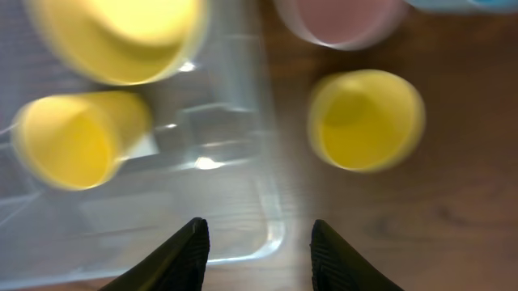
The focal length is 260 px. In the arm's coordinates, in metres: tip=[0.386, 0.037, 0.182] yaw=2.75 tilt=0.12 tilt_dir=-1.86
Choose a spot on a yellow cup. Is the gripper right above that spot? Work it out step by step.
Yellow cup: at (366, 128)
Going straight down, the gripper lands at: (260, 121)
Gap right in the image ≈ 0.093 m
Gap up in the image ≈ 0.005 m (measured in the arm's xy plane; from this camera angle, the point appears below the landing spot)
Image right, in the arm's axes = (cos(yaw), sin(yaw)) = (cos(2.75), sin(2.75)) = (-0.924, 0.382)
Image up, in the arm's axes = (-sin(yaw), cos(yaw)) = (-0.382, -0.924)
Move = gap right × image right + gap up × image up = 0.093 × (-0.924, 0.382) + 0.005 × (-0.382, -0.924) = (-0.088, 0.031) m
Target = tip + move = (0.386, 0.037) + (-0.088, 0.031) = (0.298, 0.068) m
Distance to move = √((-0.088)² + 0.031²) = 0.093 m
Lined up (within 0.02 m)? 0.093 ≥ 0.02, so no
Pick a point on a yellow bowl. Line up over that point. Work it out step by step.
Yellow bowl: at (123, 59)
Going straight down, the gripper lands at: (260, 121)
Gap right in the image ≈ -0.122 m
Gap up in the image ≈ 0.063 m
Image right, in the arm's axes = (cos(yaw), sin(yaw)) = (cos(2.75), sin(2.75)) = (-0.924, 0.382)
Image up, in the arm's axes = (-sin(yaw), cos(yaw)) = (-0.382, -0.924)
Move = gap right × image right + gap up × image up = -0.122 × (-0.924, 0.382) + 0.063 × (-0.382, -0.924) = (0.089, -0.105) m
Target = tip + move = (0.386, 0.037) + (0.089, -0.105) = (0.475, -0.068) m
Distance to move = √(0.089² + (-0.105)²) = 0.138 m
Lined up before moving (within 0.02 m)? 0.138 ≥ 0.02, so no
